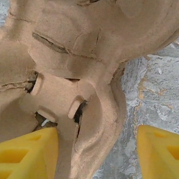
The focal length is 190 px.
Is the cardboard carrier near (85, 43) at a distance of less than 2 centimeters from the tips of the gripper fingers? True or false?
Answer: False
